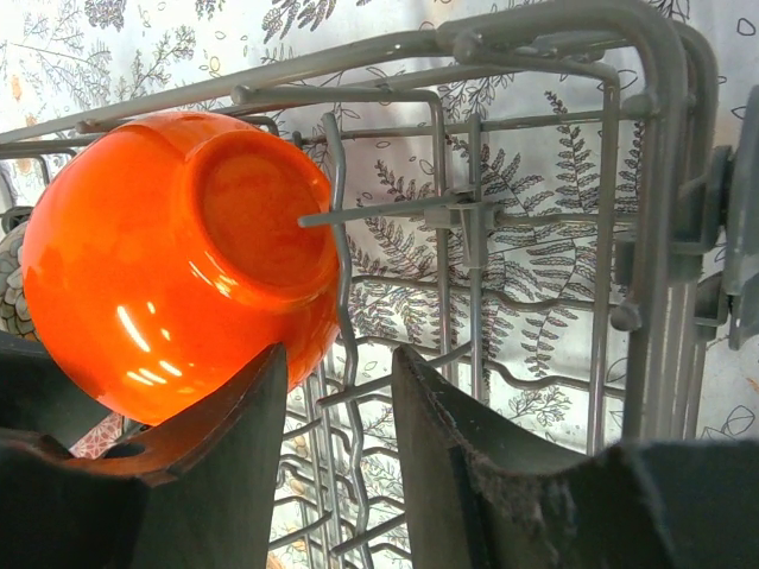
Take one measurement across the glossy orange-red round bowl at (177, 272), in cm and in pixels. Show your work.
Real size ≈ 9.2 cm
Edges: (29, 304), (302, 229)
Size in the image = √((302 - 29)² + (304 - 229)²) = 283 px
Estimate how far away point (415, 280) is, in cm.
21.4
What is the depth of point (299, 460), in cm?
29.9
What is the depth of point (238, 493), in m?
0.081
